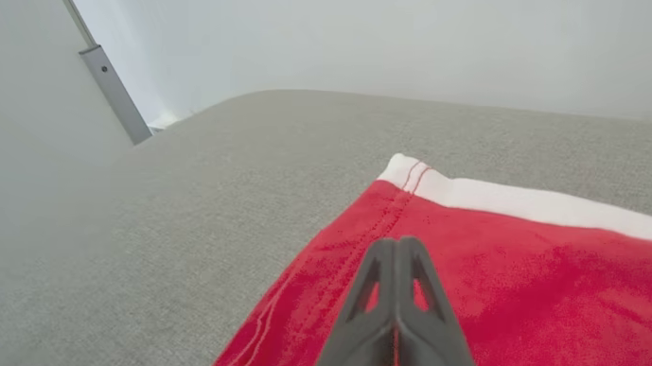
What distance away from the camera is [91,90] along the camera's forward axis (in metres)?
1.050

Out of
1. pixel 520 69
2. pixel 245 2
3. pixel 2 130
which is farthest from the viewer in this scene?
pixel 2 130

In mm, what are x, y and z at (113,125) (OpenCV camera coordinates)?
(-450, -119, 1118)

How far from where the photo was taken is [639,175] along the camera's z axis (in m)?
0.250

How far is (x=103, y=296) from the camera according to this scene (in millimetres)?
321

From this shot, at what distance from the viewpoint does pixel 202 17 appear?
0.857 meters

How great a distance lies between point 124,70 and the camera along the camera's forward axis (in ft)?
3.749

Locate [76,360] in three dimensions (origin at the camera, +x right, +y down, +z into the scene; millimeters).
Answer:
(-139, 100, 277)

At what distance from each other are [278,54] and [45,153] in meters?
0.545

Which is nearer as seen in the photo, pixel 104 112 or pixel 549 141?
pixel 549 141

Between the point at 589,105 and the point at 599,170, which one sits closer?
the point at 599,170

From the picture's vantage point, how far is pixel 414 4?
0.566 m

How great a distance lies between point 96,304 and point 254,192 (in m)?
0.130

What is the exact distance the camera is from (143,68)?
42.36 inches

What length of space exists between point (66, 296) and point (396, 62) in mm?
453

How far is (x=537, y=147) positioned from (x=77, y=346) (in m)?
0.321

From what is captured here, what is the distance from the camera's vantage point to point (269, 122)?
535mm

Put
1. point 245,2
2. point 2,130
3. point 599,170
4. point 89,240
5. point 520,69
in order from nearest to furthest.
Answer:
point 599,170
point 89,240
point 520,69
point 245,2
point 2,130

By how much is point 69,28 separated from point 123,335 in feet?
2.880

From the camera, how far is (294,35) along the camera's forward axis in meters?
0.725

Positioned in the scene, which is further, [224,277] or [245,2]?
[245,2]

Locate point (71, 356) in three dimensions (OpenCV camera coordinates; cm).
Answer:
(-14.4, 9.9, 28.1)

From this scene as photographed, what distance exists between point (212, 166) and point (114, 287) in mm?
162
